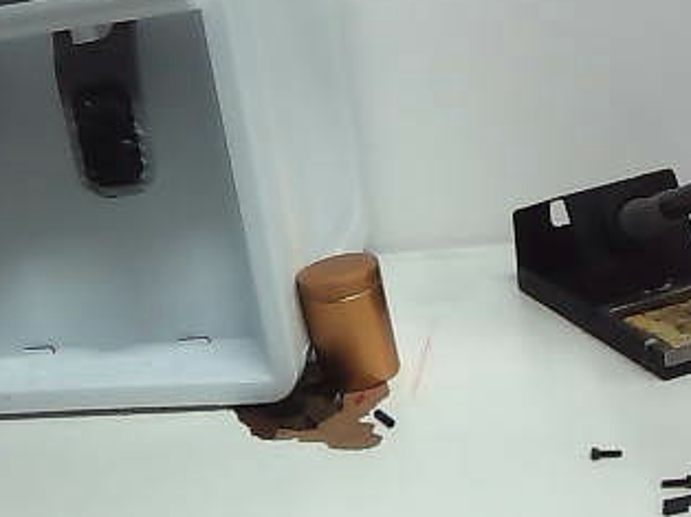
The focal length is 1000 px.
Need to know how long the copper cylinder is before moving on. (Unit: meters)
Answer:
Around 0.078 metres
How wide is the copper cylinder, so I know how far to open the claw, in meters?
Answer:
Around 0.047 metres
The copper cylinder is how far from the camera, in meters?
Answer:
Around 0.551 metres
